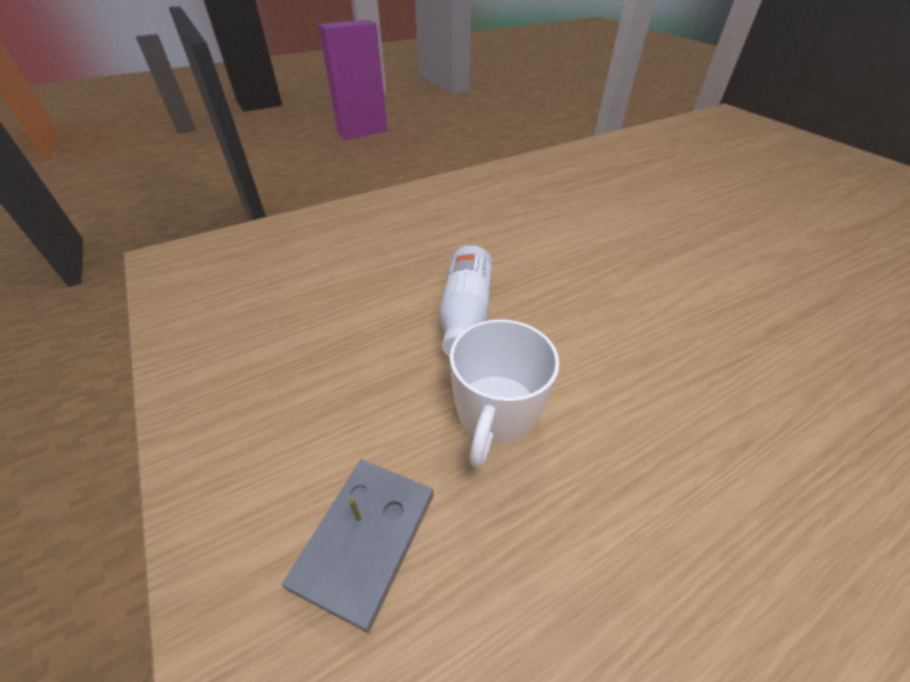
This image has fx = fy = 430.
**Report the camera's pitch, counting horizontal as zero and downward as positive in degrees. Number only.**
46

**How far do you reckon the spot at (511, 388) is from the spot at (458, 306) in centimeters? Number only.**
9.3

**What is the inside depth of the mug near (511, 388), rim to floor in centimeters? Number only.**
6.6

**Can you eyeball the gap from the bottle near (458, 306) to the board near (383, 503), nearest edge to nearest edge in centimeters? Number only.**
12.5

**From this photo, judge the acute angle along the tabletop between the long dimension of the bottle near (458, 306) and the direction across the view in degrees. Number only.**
83

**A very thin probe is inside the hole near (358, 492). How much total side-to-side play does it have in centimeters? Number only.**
1.2

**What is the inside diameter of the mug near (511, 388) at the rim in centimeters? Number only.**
7.9

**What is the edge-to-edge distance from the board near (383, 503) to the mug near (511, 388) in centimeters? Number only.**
3.4

